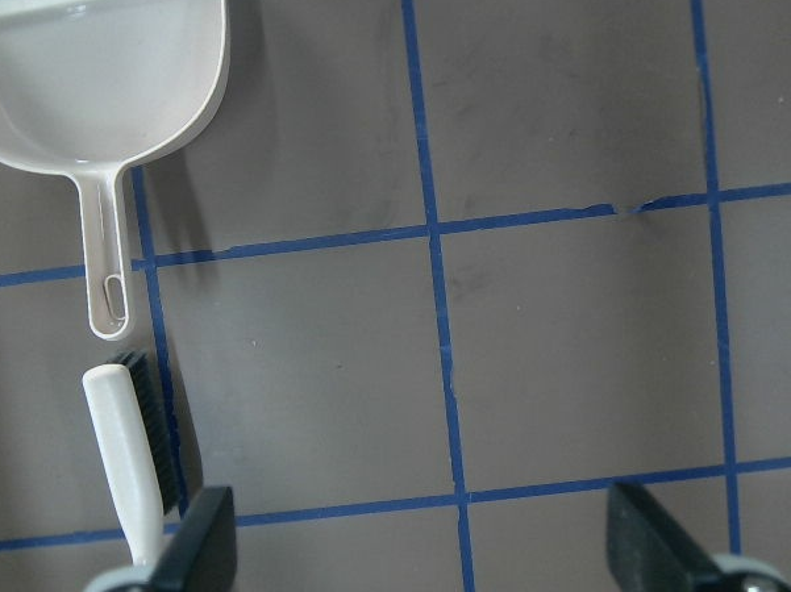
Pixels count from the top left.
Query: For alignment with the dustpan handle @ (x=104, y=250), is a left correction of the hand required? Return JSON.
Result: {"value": true}
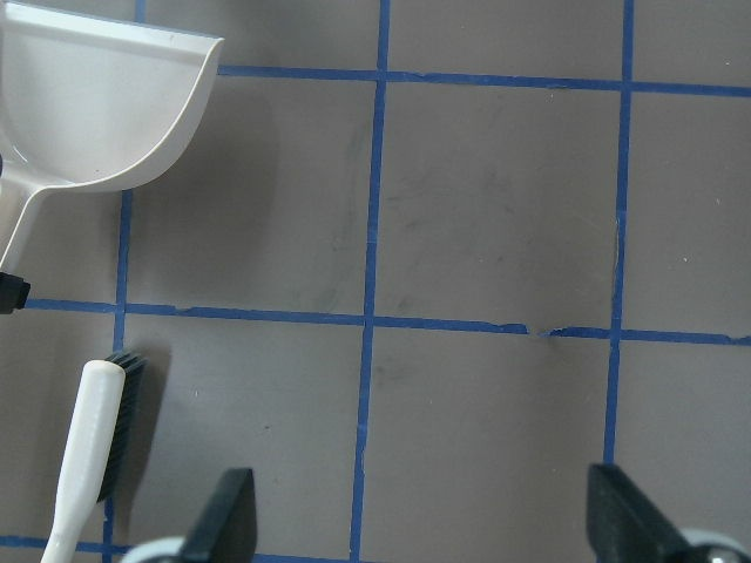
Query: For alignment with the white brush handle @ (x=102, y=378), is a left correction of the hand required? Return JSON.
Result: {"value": true}
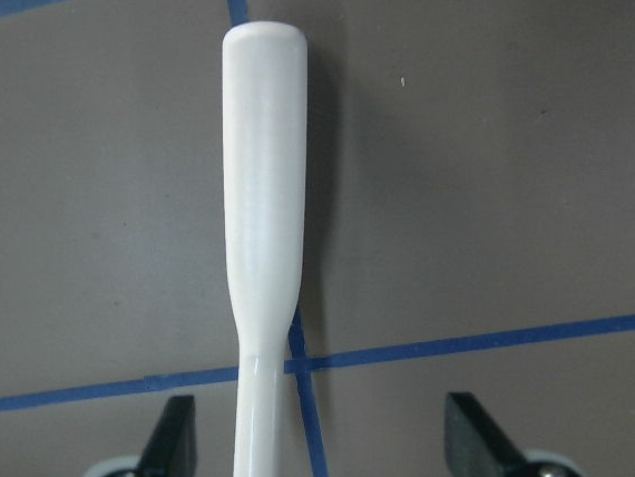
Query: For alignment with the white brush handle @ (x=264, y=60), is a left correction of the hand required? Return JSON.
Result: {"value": true}
